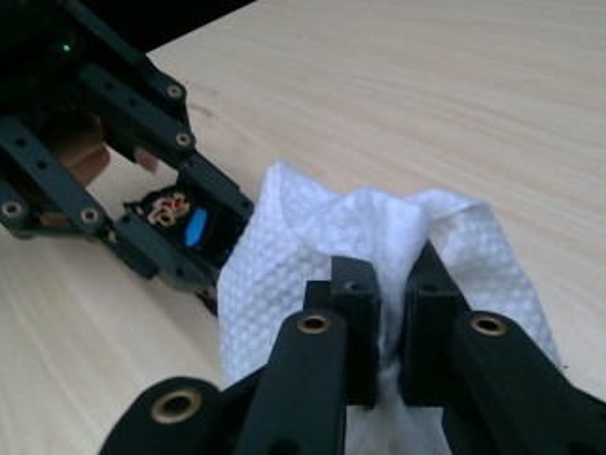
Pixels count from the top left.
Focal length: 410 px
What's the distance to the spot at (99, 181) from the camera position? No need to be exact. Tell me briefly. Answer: Depth: 31 centimeters.
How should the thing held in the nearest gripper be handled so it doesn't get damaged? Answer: Pinch it gently and avoid pulling hard, since thin, soft material could tear.
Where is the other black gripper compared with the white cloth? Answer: The other black gripper is to the left of the white cloth.
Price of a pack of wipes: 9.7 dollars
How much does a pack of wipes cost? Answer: 9.7 dollars
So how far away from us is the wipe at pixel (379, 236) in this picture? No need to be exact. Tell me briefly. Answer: The depth is 9 centimeters.
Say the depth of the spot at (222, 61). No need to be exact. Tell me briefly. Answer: The spot at (222, 61) sits about 43 centimeters away.
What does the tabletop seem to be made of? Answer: Light wood or wood-look laminate
